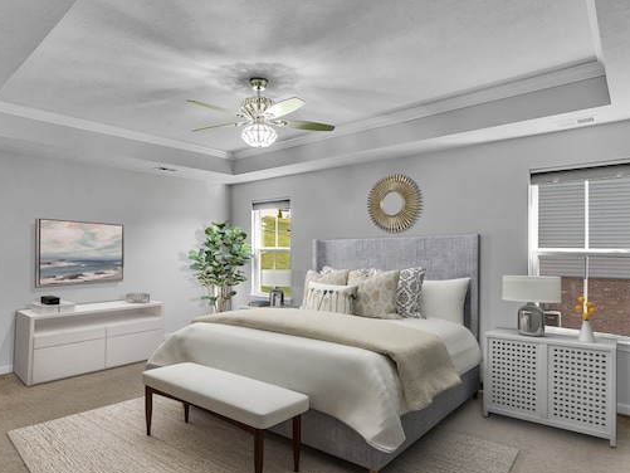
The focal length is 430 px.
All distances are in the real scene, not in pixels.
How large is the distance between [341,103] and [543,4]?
1878 mm

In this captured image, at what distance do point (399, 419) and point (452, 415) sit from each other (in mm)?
1241

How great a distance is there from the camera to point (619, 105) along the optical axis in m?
3.02

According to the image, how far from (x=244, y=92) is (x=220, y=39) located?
0.88 metres

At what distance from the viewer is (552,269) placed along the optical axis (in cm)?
378

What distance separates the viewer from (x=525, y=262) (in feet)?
12.5

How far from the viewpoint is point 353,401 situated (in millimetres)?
2453

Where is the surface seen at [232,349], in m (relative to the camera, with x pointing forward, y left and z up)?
(3.15, 0.60, -0.82)

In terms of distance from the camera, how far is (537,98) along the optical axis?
3.36m

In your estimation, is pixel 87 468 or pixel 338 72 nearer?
pixel 87 468

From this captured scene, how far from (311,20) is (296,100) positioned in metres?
0.52

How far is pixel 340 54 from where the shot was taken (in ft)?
9.61

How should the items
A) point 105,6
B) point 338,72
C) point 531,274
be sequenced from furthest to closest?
point 531,274 → point 338,72 → point 105,6

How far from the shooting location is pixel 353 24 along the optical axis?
8.34 feet

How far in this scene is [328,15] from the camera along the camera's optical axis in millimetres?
2459

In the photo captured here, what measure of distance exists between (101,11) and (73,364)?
3472 millimetres

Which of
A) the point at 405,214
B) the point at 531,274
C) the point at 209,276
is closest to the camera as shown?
the point at 531,274

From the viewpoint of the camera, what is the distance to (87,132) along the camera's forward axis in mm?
4515

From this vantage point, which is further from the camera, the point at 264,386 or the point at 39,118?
the point at 39,118

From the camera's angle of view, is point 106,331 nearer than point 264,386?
No

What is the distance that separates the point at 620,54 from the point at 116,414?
4.07 metres

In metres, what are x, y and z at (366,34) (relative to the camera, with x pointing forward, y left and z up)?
(2.66, -0.32, 1.22)

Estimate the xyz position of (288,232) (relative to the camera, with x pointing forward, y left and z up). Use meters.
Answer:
(6.08, 0.37, 0.06)
